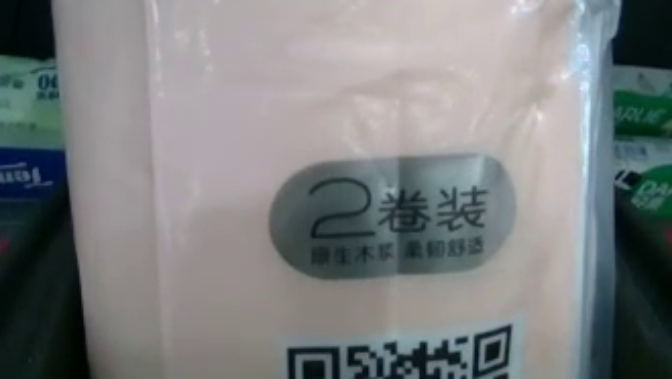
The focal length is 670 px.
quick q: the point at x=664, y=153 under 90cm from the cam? Yep
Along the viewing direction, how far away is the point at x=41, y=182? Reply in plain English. That's 38cm.
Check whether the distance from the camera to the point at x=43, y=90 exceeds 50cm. Nope
